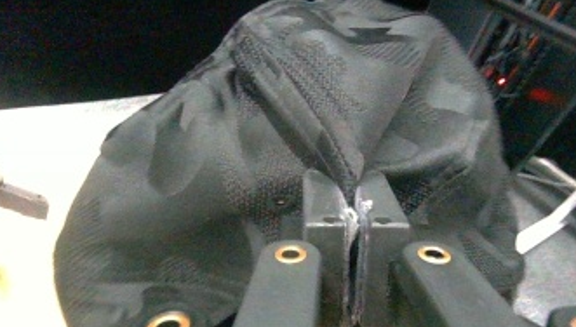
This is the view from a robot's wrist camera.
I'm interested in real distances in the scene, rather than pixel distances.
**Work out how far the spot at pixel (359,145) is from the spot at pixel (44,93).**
124.4cm

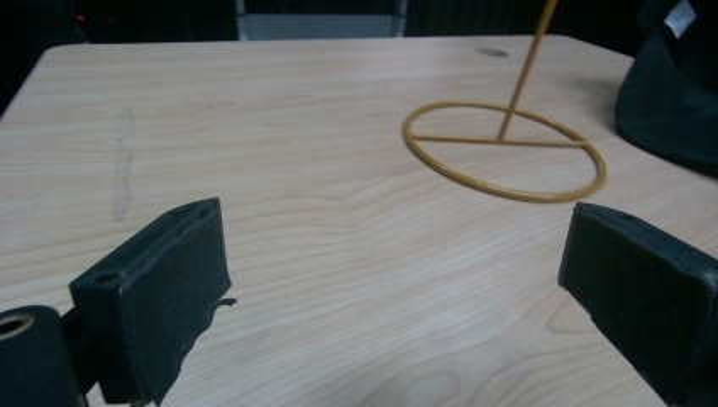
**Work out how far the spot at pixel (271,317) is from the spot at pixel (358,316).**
3.7cm

